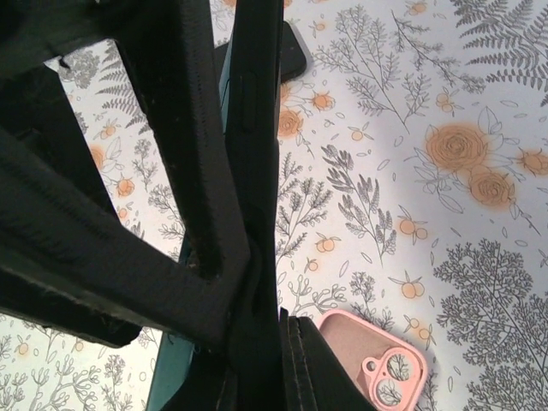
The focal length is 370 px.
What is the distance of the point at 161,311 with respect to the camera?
0.186 feet

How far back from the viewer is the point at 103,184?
101 mm

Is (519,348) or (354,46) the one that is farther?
(354,46)

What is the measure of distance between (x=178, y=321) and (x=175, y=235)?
265mm

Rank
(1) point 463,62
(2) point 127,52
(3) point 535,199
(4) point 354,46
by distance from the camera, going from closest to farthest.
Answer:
(2) point 127,52
(3) point 535,199
(1) point 463,62
(4) point 354,46

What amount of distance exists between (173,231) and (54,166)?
229mm

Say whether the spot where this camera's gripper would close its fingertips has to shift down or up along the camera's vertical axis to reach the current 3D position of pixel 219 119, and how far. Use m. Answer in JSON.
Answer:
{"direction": "up", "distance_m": 0.051}

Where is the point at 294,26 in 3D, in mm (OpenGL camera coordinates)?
(21, 182, -375)

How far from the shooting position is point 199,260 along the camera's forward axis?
0.07 metres

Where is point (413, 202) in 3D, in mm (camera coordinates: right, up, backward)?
(107, 2, -287)

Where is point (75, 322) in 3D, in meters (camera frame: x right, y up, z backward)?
(-0.047, -0.028, -0.085)

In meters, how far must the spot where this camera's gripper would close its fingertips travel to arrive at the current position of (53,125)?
0.08

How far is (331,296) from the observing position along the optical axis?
273 millimetres

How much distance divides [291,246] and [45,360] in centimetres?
22.6

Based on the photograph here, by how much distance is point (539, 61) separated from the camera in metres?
0.31

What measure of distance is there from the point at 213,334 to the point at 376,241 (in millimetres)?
232

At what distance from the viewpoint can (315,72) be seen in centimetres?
35.0

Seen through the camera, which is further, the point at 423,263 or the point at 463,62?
the point at 463,62

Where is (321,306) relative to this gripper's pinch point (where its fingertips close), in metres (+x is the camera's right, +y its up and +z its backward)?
(0.036, -0.040, -0.177)

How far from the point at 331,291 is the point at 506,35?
0.884ft

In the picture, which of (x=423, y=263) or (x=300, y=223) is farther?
(x=300, y=223)

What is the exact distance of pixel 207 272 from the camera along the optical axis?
0.234 feet

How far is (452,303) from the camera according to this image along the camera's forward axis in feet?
0.84

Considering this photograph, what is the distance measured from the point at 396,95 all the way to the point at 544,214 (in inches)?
5.73

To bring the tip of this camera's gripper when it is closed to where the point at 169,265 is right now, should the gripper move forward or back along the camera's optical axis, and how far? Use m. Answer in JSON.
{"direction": "back", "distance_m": 0.037}

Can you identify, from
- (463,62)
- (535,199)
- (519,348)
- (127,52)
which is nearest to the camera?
(127,52)

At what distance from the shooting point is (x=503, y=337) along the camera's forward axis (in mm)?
243
